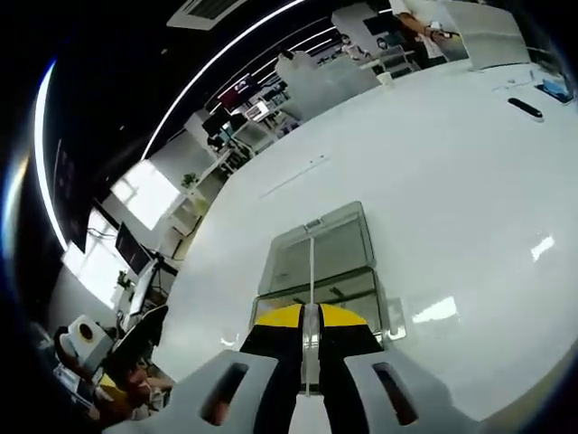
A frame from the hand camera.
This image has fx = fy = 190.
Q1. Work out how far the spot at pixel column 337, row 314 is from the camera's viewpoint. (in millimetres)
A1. 92 millimetres

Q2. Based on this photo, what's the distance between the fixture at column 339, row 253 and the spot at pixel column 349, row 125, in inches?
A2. 20.2 inches

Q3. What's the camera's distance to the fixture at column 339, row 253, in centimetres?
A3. 24.6 centimetres

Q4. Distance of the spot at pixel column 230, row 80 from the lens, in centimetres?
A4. 429.0 centimetres

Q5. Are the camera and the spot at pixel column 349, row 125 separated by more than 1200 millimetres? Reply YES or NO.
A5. NO

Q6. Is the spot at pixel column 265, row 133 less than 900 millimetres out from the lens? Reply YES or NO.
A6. NO

